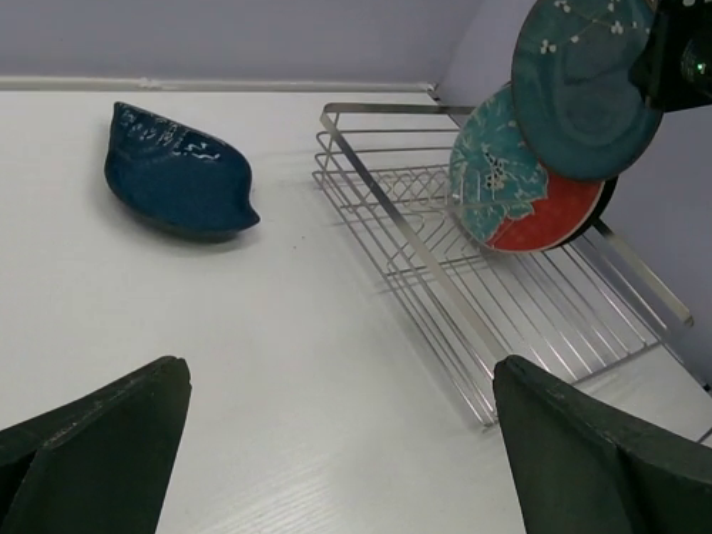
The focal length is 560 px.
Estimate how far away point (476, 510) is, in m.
0.493
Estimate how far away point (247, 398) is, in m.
0.476
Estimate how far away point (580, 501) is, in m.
0.090
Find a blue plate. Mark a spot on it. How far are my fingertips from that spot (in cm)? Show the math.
Where the fingertips would meet: at (341, 360), depth ≈ 14.9 cm
Blue plate: at (174, 174), depth ≈ 58.4 cm
Forward = object depth - fingertip depth = 58.4 - 14.9 = 43.5 cm
Right of the fingertips ≈ -19.3 cm
Down from the fingertips ≈ -14.8 cm
Straight-line distance = √(forward² + right² + down²) = √(43.5² + (-19.3)² + (-14.8)²) = 49.8 cm
